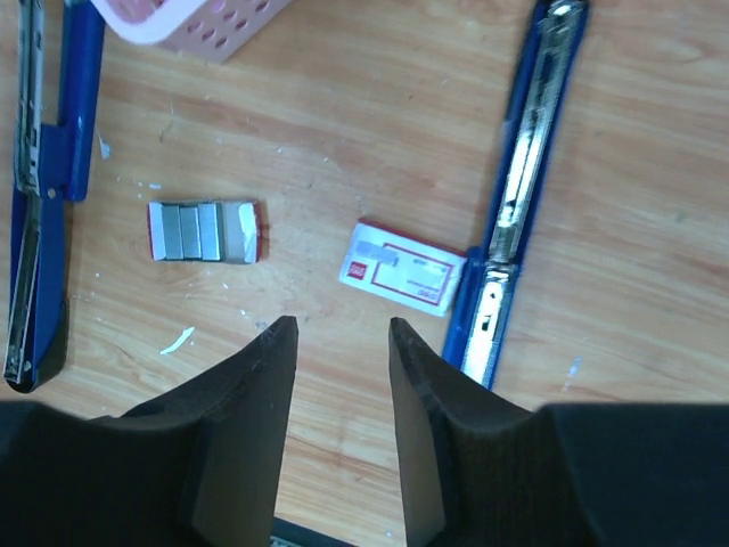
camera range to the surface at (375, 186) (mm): 269
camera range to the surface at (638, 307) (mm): 260
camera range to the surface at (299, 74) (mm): 263
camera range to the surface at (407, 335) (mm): 125
